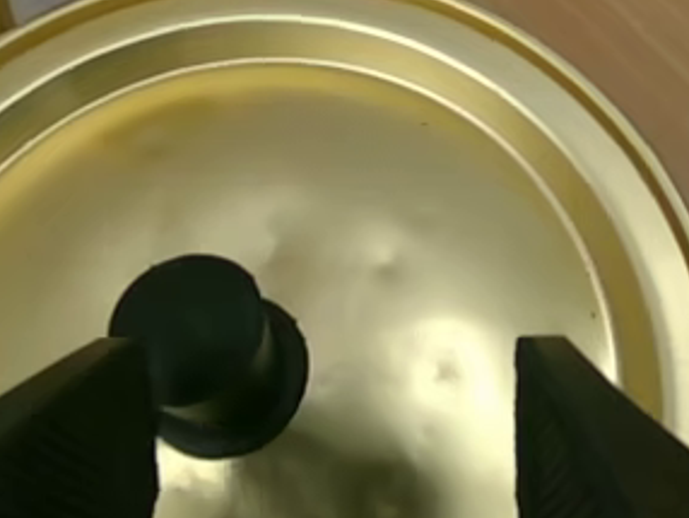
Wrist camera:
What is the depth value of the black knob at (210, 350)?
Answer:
The camera is 14cm from the black knob at (210, 350).
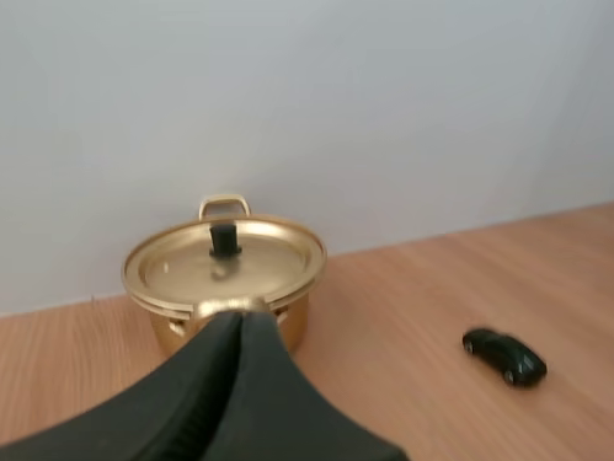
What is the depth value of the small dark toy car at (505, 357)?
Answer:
The camera is 36cm from the small dark toy car at (505, 357).
